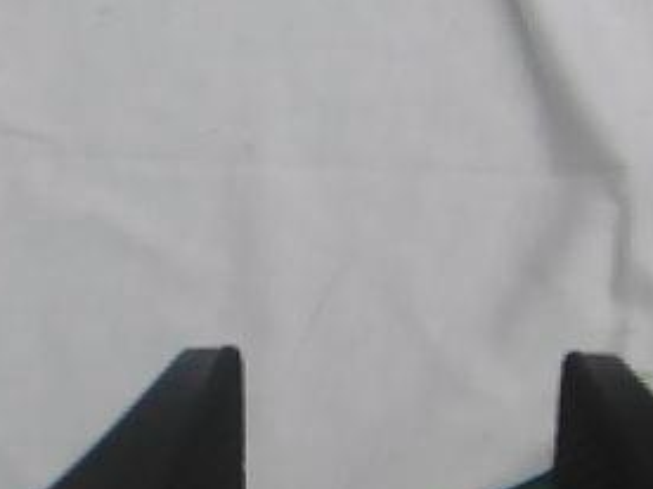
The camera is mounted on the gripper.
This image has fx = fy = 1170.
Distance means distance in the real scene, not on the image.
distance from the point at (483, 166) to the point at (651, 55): 2.4 in
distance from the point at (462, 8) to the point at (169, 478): 11.1 in
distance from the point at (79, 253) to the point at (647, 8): 7.5 in
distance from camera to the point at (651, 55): 13.5 in
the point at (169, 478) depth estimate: 3.7 in
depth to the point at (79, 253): 14.5 in
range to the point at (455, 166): 13.8 in
